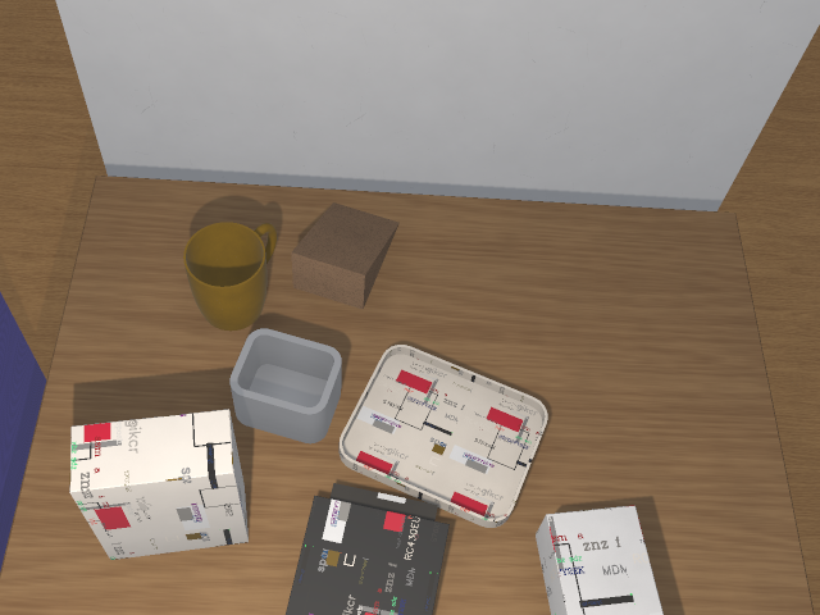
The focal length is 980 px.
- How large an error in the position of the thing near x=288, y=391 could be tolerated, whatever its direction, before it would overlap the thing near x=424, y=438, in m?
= 0.017
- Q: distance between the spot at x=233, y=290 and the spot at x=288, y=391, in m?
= 0.117
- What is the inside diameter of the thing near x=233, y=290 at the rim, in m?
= 0.074
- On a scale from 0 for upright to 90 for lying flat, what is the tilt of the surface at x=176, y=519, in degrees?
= 0
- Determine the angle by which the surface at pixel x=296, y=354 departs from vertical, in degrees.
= 0
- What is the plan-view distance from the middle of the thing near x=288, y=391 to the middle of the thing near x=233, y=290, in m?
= 0.129
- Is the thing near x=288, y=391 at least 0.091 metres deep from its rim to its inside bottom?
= no
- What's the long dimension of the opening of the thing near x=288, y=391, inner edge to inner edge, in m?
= 0.080
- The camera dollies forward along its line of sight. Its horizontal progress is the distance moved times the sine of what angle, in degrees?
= 32
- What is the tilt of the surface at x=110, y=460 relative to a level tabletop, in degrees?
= 0
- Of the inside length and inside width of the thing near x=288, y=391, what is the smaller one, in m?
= 0.061
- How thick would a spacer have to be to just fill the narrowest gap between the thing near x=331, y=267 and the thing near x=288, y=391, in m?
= 0.088
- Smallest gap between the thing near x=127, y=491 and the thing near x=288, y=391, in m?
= 0.059
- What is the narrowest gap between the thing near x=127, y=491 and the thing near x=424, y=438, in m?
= 0.094
